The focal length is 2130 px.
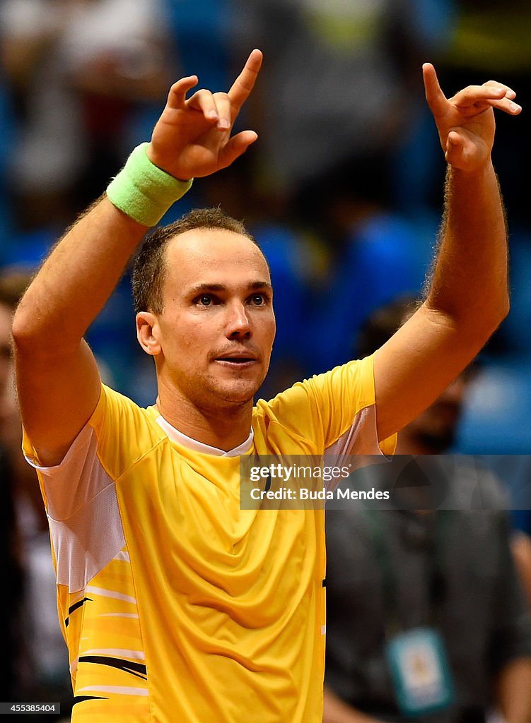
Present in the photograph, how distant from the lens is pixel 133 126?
41.4 feet

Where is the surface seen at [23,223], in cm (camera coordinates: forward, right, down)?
(1248, -141, -81)

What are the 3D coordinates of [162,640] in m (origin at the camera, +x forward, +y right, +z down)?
(5.04, -0.24, 0.66)

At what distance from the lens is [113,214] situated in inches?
182

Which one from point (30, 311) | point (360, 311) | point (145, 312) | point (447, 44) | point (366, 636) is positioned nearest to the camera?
point (30, 311)

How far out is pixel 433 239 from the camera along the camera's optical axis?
1212cm

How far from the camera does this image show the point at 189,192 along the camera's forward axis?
12.4 m

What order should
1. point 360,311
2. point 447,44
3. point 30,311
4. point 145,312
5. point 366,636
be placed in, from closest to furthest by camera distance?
point 30,311
point 145,312
point 366,636
point 360,311
point 447,44

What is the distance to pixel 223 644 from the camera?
5.00m

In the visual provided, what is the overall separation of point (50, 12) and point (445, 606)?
5.94 m

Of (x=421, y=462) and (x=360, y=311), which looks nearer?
(x=421, y=462)

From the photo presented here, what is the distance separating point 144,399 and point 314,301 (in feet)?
6.05

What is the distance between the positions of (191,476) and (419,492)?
8.80 feet

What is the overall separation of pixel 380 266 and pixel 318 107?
1.64 meters

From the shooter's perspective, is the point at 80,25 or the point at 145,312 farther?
the point at 80,25

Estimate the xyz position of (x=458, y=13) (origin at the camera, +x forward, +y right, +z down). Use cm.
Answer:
(1356, 123, -221)

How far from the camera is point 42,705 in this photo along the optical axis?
7.67 m

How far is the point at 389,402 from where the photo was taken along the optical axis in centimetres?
594

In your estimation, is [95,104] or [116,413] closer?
[116,413]

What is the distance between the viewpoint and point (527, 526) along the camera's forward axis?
9578mm

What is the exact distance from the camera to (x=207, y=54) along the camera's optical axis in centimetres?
1316

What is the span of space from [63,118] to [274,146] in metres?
1.30

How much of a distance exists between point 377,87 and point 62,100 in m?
1.94
